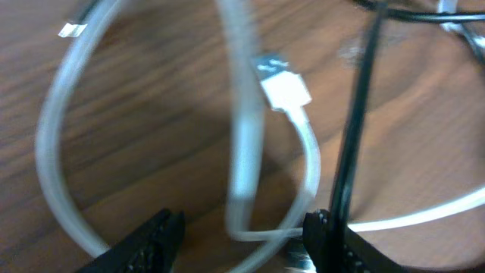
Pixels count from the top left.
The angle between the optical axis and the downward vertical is 12°.
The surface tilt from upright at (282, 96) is 87°.
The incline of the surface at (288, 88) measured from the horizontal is 3°.
